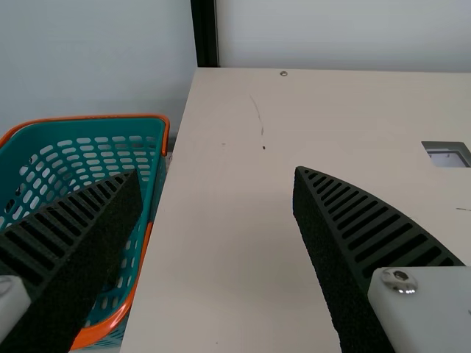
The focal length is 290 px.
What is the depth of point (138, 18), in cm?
54.2
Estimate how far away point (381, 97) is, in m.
0.490
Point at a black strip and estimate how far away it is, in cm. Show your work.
Position in the image: (211, 54)
Edges: (194, 34), (216, 32)
Size in pixels = sqrt((216 - 194)**2 + (34 - 32)**2) = 22 px
Physical size ~ 4.0 cm
Distance from the camera = focal length * physical size / size in pixels = 290 * 4.0 / 22 = 52.7 cm
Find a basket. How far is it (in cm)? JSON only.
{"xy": [51, 157], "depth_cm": 55.5}
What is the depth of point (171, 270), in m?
0.294
